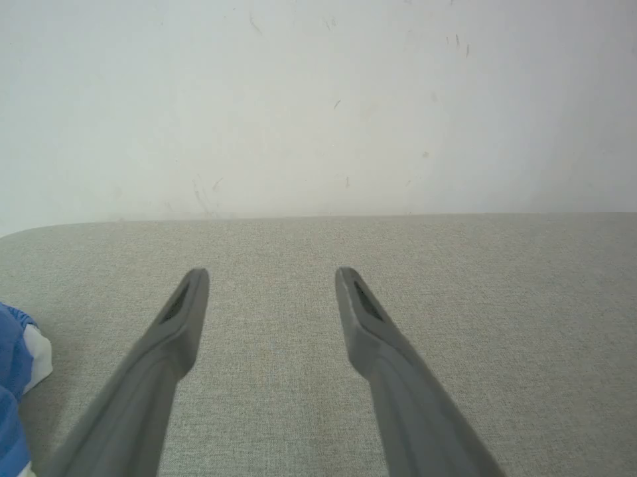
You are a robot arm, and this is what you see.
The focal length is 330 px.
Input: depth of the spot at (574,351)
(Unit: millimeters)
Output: 261 mm
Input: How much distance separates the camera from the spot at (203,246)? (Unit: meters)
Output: 0.374 m
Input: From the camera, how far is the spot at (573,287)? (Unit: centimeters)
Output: 32.8 cm
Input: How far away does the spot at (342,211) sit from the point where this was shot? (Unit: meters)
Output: 0.612 m
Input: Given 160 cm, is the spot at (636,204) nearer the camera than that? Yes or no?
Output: yes
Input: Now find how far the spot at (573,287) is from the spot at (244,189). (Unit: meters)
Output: 0.461 m
